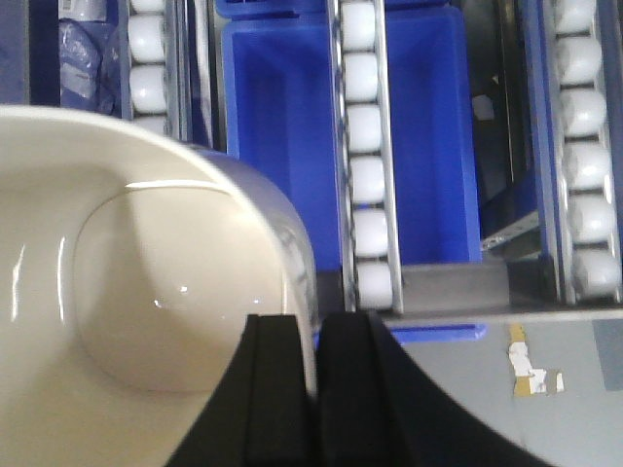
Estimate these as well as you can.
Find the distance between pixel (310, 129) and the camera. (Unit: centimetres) Approximately 84 cm.
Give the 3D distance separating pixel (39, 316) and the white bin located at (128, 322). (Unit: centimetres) I get 3 cm.
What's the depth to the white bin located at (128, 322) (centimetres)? 18 cm or so.
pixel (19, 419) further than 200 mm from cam No
